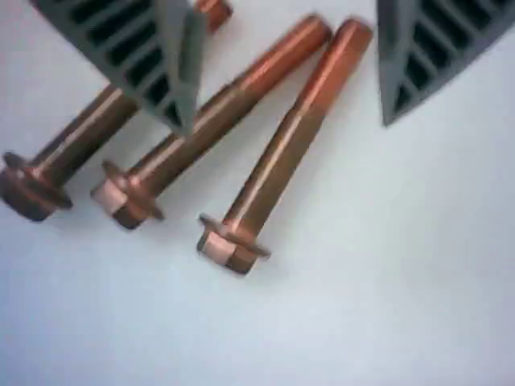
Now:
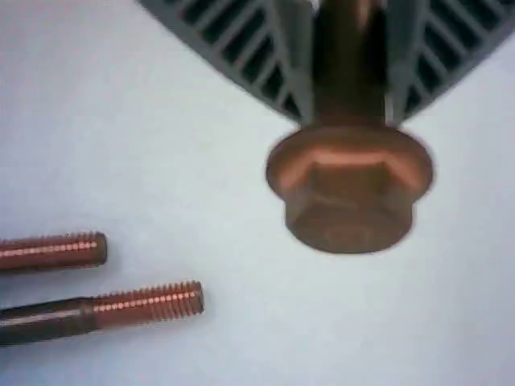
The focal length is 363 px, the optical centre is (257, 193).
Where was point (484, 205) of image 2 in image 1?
[465, 345]
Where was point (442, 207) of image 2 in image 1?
[423, 352]
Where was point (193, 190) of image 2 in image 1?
[168, 365]
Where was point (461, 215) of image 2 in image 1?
[443, 358]
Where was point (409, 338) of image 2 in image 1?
out of view
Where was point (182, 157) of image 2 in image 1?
[152, 331]
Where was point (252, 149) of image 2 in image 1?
[220, 315]
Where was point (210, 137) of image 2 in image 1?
[177, 307]
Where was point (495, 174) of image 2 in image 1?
[469, 312]
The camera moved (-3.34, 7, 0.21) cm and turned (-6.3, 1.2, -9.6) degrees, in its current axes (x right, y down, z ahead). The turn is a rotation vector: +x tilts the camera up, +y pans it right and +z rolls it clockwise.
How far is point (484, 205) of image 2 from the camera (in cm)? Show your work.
In image 1: (465, 345)
Lens distortion: small
Without the rotation = (465, 345) rotated by (6.3, -1.2, 9.6) degrees = (423, 328)
Parallax in y = 328 − 205 = 123 px
Pixels from centre = 328 − 193 = 135 px
Depth = (focal length × move down − pixels from centre × move ahead) ÷ parallax = (363 × 7 − 135 × 0.21) ÷ 123 = (2541 − 28.35) ÷ 123 = 2512.65 ÷ 123 = 20.4 cm
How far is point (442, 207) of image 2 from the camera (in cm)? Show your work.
In image 1: (423, 352)
Lens distortion: small
Without the rotation = (423, 352) rotated by (6.3, -1.2, 9.6) degrees = (383, 329)
Parallax in y = 329 − 207 = 122 px
Pixels from centre = 329 − 193 = 136 px
Depth = (focal length × move down − pixels from centre × move ahead) ÷ parallax = (363 × 7 − 136 × 0.21) ÷ 122 = (2541 − 28.56) ÷ 122 = 2512.44 ÷ 122 = 20.6 cm
